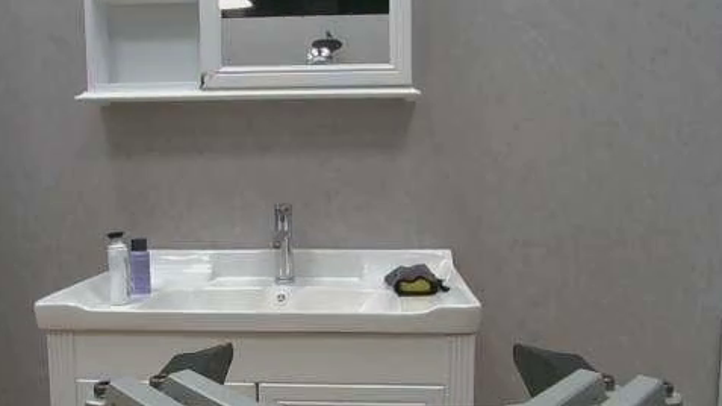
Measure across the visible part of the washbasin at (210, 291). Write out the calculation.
Physical size ~ 79.8 cm
Opposite edges: (58, 291), (469, 291)
Apparent size = 469 - 58 = 411 px
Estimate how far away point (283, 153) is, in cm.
128.9
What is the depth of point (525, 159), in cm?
126.4
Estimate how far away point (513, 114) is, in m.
1.256
